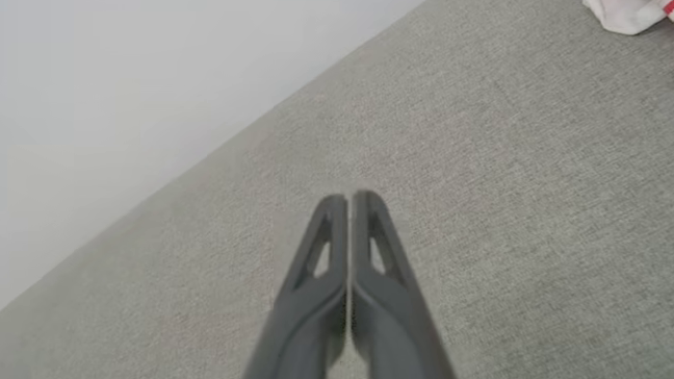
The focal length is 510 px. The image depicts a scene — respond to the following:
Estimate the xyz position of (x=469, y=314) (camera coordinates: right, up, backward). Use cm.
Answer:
(5.4, -5.0, -21.8)

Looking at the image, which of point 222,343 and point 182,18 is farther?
point 182,18

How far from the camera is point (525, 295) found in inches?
8.21

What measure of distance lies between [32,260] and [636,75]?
84.6cm

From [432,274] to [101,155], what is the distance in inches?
23.54

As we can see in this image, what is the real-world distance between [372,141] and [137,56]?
1.400 ft

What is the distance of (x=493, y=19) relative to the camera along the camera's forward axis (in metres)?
0.337

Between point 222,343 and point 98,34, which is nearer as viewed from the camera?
point 222,343

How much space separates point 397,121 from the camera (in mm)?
325

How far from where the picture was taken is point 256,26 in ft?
2.024

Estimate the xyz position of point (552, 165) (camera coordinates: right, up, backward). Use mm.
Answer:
(97, 11, -233)

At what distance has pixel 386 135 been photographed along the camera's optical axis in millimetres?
323

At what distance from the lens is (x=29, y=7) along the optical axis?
1.911ft

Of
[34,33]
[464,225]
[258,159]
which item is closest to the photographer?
[464,225]

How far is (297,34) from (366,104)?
302 mm

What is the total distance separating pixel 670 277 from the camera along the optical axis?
18.0 centimetres

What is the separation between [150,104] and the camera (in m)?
0.667

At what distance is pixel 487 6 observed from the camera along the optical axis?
353mm

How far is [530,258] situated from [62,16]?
1.972 ft

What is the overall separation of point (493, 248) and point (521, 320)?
0.110 ft

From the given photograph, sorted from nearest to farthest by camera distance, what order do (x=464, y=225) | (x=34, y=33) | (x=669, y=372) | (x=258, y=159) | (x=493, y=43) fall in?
(x=669, y=372) < (x=464, y=225) < (x=493, y=43) < (x=258, y=159) < (x=34, y=33)

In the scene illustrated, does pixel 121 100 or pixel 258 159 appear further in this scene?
pixel 121 100

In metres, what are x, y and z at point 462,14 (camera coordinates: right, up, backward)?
(0.093, 0.130, -0.371)
